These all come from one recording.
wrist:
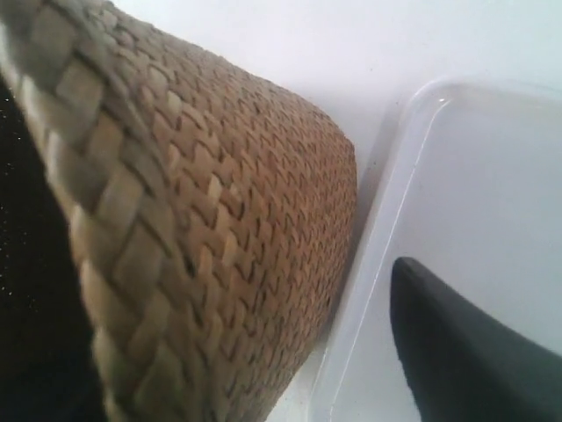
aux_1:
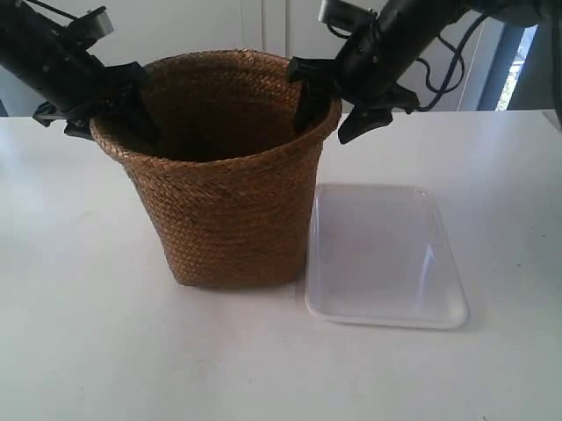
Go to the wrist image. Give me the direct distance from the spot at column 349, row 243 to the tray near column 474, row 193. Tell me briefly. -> About 0.082 m apart.
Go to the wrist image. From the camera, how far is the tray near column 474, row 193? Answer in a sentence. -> I'd say 0.259 m.
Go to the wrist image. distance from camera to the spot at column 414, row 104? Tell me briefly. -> Around 0.273 m.
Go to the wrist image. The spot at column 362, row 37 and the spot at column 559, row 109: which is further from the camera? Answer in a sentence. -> My answer is the spot at column 362, row 37.
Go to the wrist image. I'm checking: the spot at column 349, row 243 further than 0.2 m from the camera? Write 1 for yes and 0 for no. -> 1
